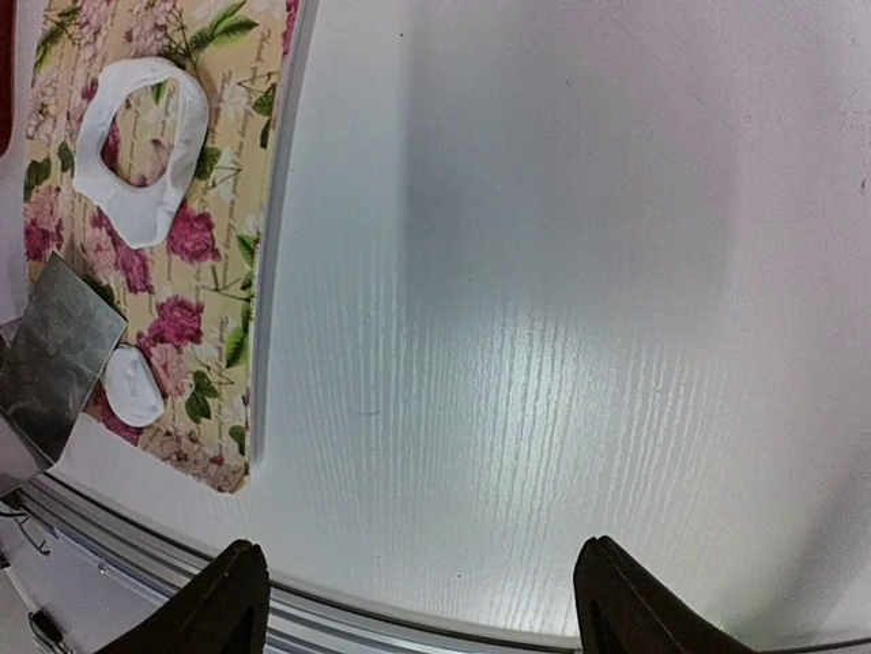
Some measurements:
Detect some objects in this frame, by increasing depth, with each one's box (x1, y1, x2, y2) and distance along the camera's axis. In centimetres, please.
- white plastic piece: [72, 57, 210, 249]; 20.2 cm
- floral board: [24, 0, 299, 493]; 21.6 cm
- white plastic piece: [103, 346, 165, 428]; 24.4 cm

